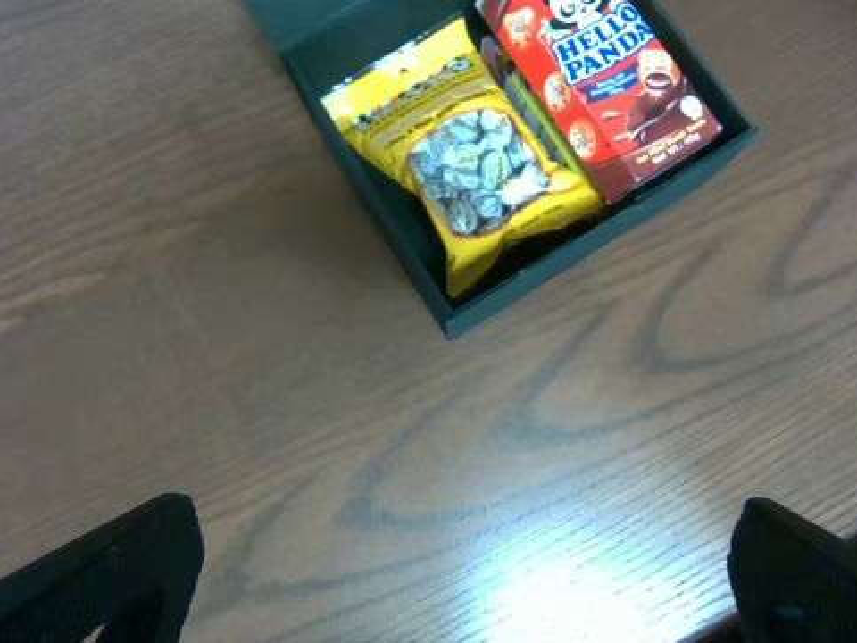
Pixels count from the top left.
the yellow packet at (425, 116) sideways distance from gripper: 0.021 meters left
fingertips to the yellow packet at (425, 116) along approach axis: 0.303 meters
